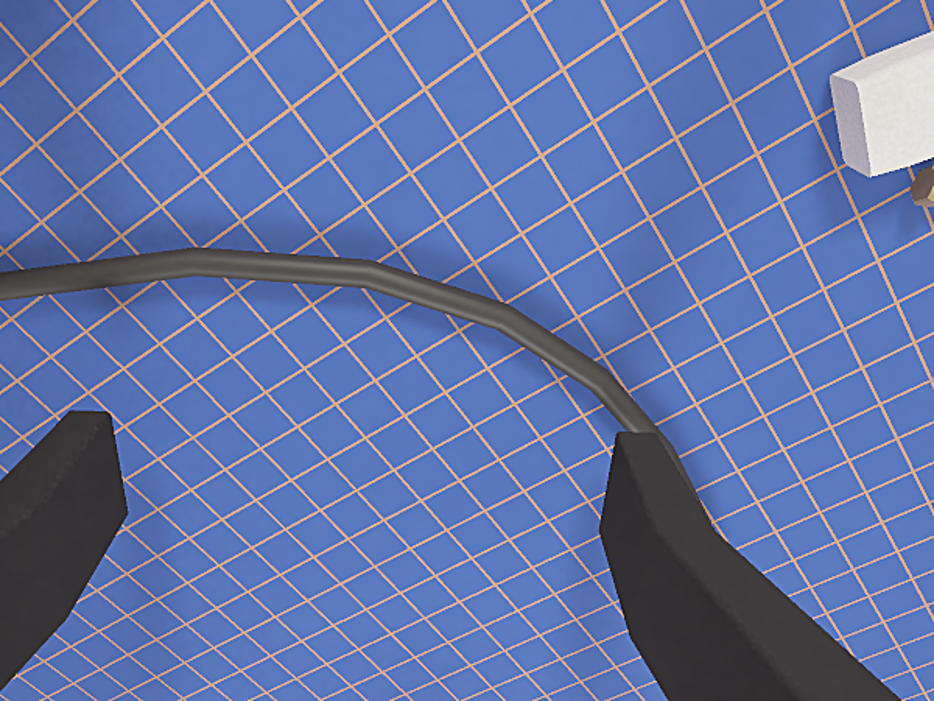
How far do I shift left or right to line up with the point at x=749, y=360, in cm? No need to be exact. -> 8 right
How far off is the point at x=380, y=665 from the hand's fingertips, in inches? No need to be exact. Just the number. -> 3
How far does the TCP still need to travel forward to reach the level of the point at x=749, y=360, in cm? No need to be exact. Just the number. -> 2
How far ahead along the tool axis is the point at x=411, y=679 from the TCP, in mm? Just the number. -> 23
